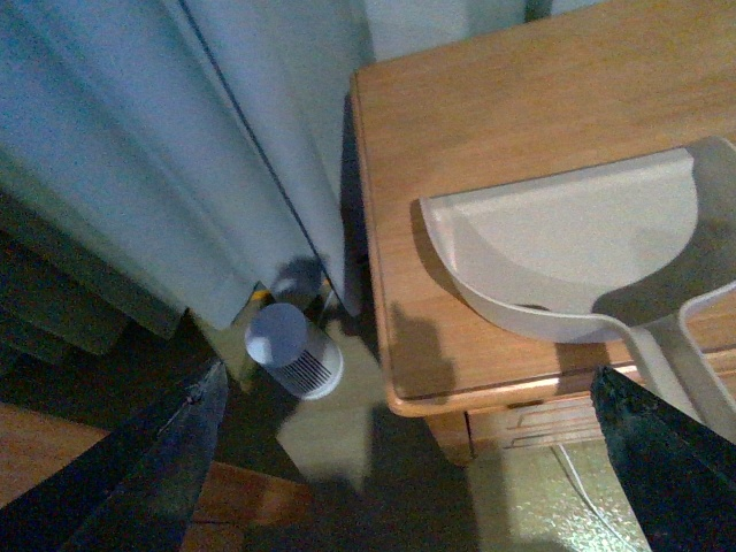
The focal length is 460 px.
1. Which vertical rule-of-thirds line is the handle near (673, 367) farther from: left or right?
left
2. For someone behind the camera facing the same way, is the handle near (673, 367) on their right-hand side?
yes
3. To push the dustpan near (610, 252) aside, should the gripper travel along the left or right part of the frame?
right
